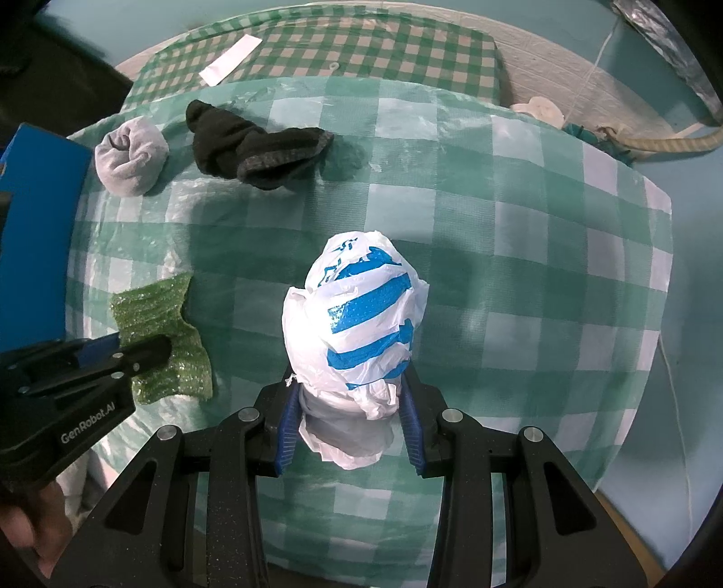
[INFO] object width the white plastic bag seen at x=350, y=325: 1.8 in.
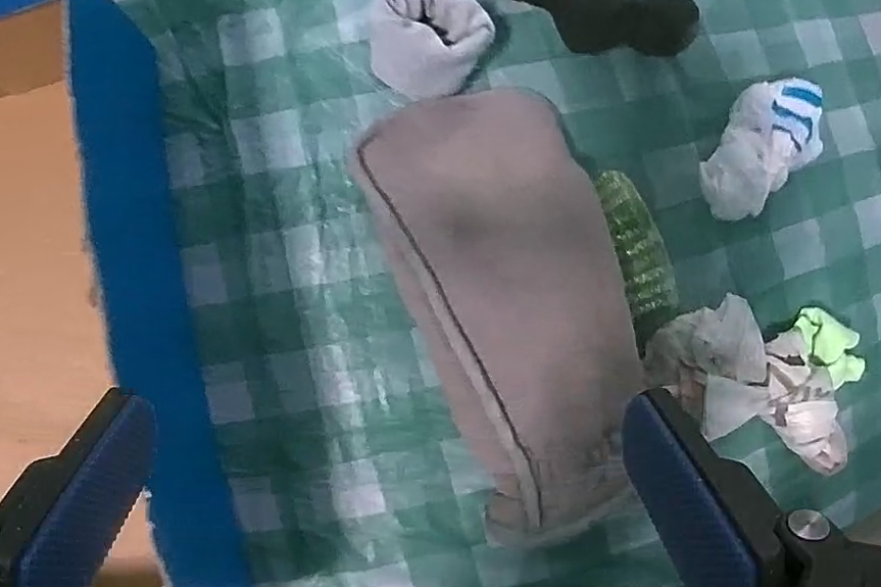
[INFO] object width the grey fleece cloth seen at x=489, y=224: 3.6 in.
